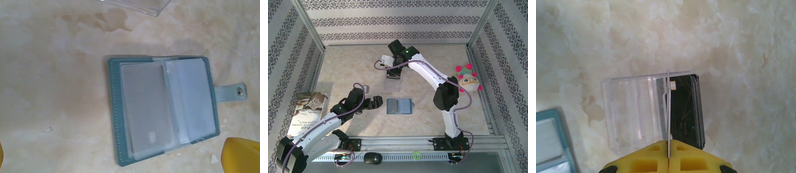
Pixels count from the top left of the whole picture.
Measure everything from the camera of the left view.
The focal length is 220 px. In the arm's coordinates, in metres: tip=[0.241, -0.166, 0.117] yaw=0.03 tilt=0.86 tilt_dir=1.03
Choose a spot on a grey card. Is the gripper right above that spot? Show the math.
Grey card: at (144, 111)
Where the gripper would land: (43, 133)
Gap right in the picture ≈ 0.099 m
Gap up in the picture ≈ 0.021 m
Picture right, in the arm's axes = (cos(yaw), sin(yaw)) = (cos(0.03), sin(0.03)) = (1.000, 0.030)
Picture up, in the arm's axes = (-sin(yaw), cos(yaw)) = (-0.030, 1.000)
Move = gap right * picture right + gap up * picture up = 0.099 * (1.000, 0.030) + 0.021 * (-0.030, 1.000) = (0.098, 0.024) m
New position = tip + move = (0.241, -0.166) + (0.098, 0.024) = (0.339, -0.142) m
Distance to move = sqrt(0.098^2 + 0.024^2) = 0.101 m
Lined up (within 0.02 m)? 0.101 >= 0.02, so no
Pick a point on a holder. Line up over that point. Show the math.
Holder: at (164, 111)
Where the gripper would land: (43, 133)
Gap right in the picture ≈ 0.126 m
Gap up in the picture ≈ 0.021 m
Picture right, in the arm's axes = (cos(yaw), sin(yaw)) = (cos(0.03), sin(0.03)) = (1.000, 0.030)
Picture up, in the arm's axes = (-sin(yaw), cos(yaw)) = (-0.030, 1.000)
Move = gap right * picture right + gap up * picture up = 0.126 * (1.000, 0.030) + 0.021 * (-0.030, 1.000) = (0.125, 0.025) m
New position = tip + move = (0.241, -0.166) + (0.125, 0.025) = (0.366, -0.141) m
Distance to move = sqrt(0.125^2 + 0.025^2) = 0.127 m
Already lined up (within 0.02 m)? 0.127 >= 0.02, so no
